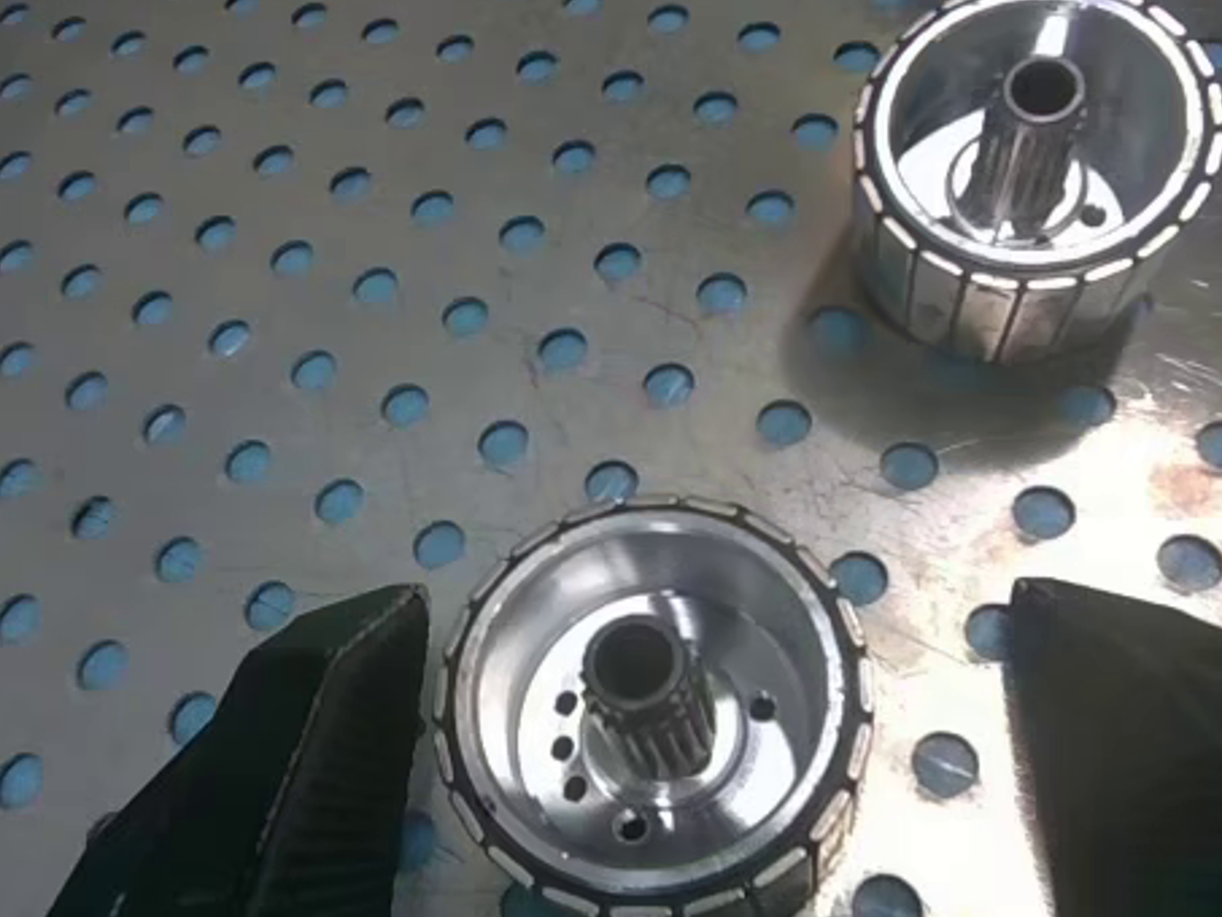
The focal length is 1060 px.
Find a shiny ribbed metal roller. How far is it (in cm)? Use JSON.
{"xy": [1045, 120], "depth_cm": 10.4}
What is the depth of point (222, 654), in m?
0.121
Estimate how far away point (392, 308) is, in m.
0.141
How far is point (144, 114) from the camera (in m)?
0.172
